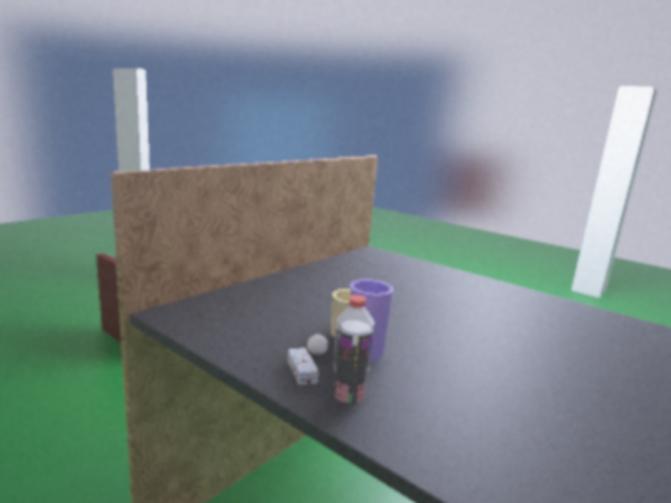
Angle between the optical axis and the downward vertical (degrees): 74
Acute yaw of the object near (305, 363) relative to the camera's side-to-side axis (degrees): 71
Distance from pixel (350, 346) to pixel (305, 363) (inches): 5
